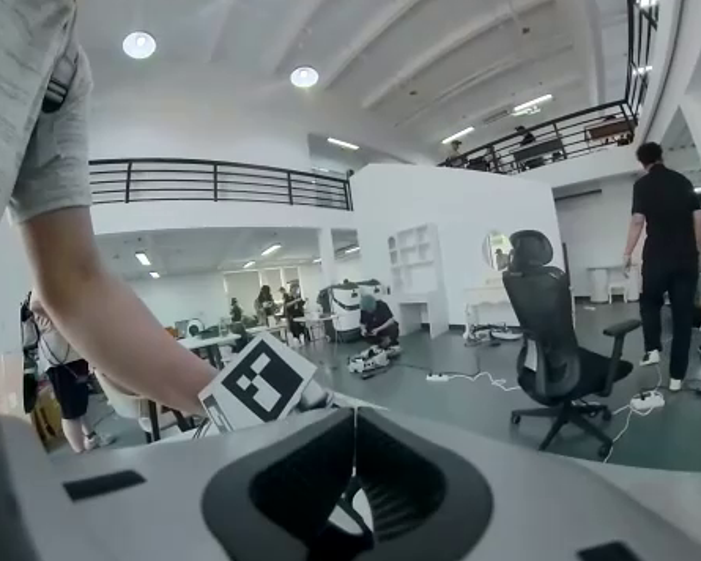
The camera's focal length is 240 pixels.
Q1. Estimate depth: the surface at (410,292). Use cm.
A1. 439.2 cm, roughly.

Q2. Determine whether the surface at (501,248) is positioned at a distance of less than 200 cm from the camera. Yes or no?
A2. no

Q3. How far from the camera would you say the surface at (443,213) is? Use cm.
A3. It's about 391.1 cm away.

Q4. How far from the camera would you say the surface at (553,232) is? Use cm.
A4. The surface at (553,232) sits about 263.8 cm away.

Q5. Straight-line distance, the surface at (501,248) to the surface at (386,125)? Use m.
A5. Best guess: 5.571 m.

